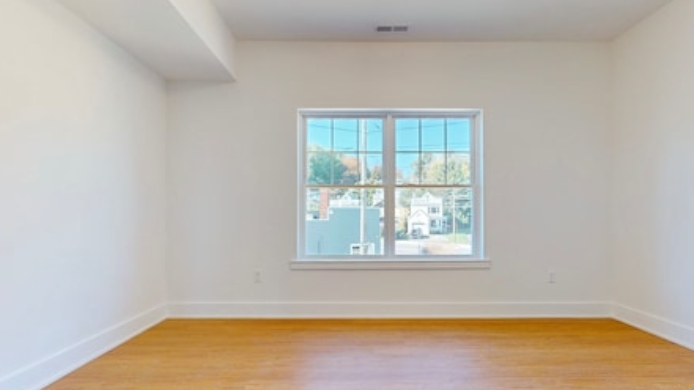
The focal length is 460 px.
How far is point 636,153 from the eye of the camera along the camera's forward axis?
401cm

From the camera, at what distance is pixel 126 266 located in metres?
3.68

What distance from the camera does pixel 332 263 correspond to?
4.37m

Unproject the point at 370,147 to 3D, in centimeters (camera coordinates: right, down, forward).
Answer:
(24, -47, 458)

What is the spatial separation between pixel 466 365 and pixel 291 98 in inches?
112

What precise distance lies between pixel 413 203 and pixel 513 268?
114 centimetres

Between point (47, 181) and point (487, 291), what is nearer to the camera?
point (47, 181)

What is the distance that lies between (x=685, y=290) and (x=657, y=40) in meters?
2.01

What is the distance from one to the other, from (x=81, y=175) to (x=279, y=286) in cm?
197

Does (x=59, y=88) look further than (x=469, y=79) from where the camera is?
No

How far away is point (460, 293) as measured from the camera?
4.34 m

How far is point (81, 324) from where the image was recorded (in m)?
3.03

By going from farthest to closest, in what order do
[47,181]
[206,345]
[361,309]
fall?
1. [361,309]
2. [206,345]
3. [47,181]

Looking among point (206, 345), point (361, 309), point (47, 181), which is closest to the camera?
point (47, 181)

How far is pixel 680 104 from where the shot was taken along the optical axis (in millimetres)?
3488

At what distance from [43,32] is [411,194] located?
124 inches

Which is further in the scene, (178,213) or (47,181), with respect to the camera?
(178,213)

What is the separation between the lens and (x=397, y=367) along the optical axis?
9.49 ft

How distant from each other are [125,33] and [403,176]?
8.65 feet

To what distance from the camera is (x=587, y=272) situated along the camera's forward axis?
170 inches

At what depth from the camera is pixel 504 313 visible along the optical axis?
429cm

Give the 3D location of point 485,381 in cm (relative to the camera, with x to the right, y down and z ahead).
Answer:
(81, 109, 263)

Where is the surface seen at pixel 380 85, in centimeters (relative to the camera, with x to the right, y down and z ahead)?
(32, -104, 444)
